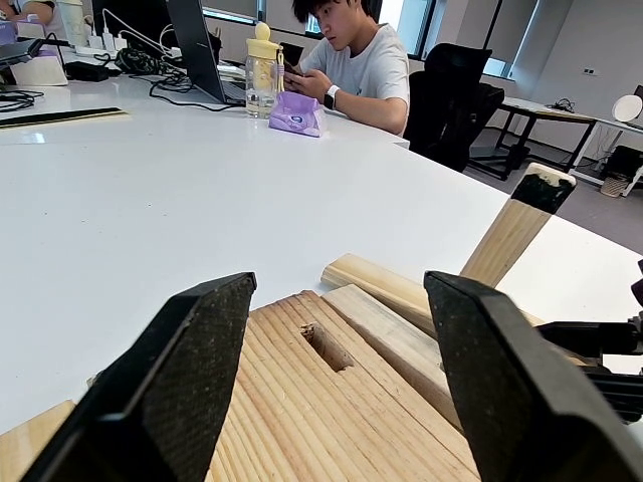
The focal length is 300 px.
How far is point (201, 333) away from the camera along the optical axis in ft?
0.220

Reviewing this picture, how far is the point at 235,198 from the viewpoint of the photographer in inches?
15.43

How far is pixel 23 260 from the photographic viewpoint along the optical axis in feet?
0.790

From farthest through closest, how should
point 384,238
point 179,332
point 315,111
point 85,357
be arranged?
point 315,111 → point 384,238 → point 85,357 → point 179,332

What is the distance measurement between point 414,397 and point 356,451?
0.043 meters

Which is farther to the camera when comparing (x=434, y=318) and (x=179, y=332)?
(x=434, y=318)

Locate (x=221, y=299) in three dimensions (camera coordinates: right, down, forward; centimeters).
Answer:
(-2.8, 1.0, 7.8)

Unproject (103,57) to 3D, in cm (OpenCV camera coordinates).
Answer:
(-67.5, -60.4, 90.2)

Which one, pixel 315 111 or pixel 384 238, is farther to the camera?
pixel 315 111

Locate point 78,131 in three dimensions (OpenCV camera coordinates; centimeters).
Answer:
(-40.5, -20.8, 48.9)

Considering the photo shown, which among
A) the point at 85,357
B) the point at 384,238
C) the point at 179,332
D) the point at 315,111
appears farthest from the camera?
the point at 315,111

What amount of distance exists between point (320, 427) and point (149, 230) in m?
0.263

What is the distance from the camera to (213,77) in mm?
773

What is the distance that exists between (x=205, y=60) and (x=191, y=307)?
2.984ft

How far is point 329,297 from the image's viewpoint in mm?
222

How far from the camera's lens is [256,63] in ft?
2.249

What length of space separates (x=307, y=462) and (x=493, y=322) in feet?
0.351

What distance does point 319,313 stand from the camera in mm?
207

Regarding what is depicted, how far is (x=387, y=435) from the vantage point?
14.2 centimetres

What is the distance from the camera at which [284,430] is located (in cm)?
13.8

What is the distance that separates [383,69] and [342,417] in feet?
3.265

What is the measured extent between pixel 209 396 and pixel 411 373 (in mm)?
137

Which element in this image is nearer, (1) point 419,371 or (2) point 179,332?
(2) point 179,332
